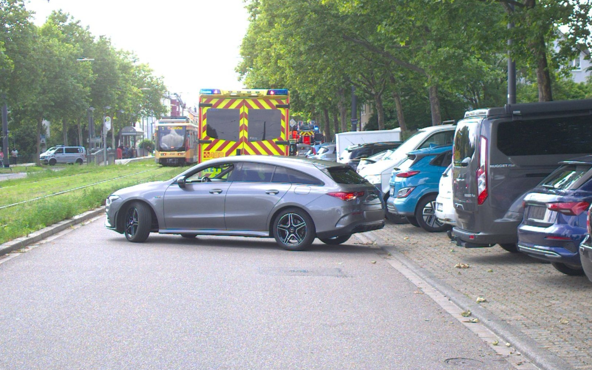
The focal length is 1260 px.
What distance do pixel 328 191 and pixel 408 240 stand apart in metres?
2.45

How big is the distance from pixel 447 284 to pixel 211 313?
3.61 meters

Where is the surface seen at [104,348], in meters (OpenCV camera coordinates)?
(-1.48, 1.25, 9.69)

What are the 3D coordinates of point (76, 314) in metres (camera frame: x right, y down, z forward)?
(-2.00, 1.17, 11.47)

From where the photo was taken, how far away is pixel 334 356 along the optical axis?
31.1ft

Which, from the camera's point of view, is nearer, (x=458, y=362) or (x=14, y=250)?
(x=458, y=362)

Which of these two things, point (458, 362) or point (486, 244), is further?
point (486, 244)

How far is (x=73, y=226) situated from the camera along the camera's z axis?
22631 millimetres

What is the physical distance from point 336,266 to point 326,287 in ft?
8.74

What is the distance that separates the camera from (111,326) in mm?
10793

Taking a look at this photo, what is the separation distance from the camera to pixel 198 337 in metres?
10.3

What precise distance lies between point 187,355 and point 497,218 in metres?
7.53

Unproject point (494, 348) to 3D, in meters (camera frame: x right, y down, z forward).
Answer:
(1.58, 1.29, 9.98)

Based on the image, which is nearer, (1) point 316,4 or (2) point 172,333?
(2) point 172,333

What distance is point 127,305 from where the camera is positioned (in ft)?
40.0

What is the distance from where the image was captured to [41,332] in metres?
10.4

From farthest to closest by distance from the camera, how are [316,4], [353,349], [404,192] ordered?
[316,4], [404,192], [353,349]

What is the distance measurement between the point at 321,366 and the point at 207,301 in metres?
3.78

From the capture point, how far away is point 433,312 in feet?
39.9

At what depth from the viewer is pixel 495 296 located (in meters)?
13.1

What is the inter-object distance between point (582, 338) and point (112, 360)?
12.2 ft

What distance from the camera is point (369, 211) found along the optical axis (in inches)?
746

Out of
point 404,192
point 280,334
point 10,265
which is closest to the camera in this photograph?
point 280,334
